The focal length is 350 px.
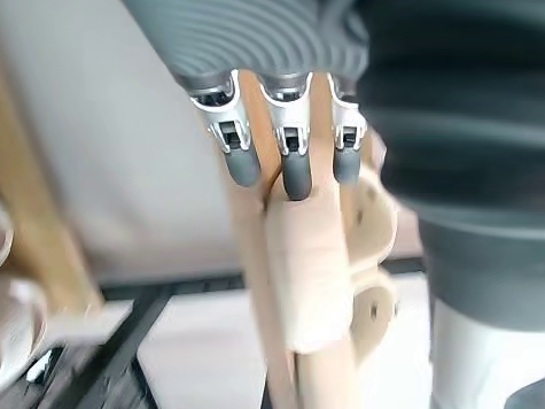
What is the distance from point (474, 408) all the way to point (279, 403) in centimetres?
11.7

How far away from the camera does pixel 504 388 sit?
0.06m

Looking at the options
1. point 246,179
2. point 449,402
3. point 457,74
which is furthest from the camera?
point 246,179

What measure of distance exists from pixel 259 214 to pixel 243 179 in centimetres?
1.7

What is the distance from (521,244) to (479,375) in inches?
1.15

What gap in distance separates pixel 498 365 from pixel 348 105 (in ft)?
0.26

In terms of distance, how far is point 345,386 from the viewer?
15.6 cm

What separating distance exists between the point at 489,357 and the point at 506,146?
0.122 ft

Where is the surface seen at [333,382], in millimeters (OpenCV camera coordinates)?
(29, 84, 155)

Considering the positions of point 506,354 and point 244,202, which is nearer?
point 506,354

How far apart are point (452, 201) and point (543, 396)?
0.143ft

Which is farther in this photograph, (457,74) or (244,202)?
(244,202)

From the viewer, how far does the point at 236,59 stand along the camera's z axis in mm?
71

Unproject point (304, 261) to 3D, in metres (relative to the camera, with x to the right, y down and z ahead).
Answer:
(0.013, 0.023, 0.140)

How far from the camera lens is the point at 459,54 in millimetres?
47

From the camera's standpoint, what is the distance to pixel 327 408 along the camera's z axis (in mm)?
151

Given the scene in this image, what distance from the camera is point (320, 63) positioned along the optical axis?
68 millimetres

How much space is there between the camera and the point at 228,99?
0.11 meters

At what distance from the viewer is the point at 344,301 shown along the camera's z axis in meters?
0.15

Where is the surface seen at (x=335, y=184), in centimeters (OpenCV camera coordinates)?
(2.6, -0.8, 14.2)

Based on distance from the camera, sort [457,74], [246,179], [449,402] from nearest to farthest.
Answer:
[457,74], [449,402], [246,179]

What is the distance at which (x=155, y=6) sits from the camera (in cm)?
6.4
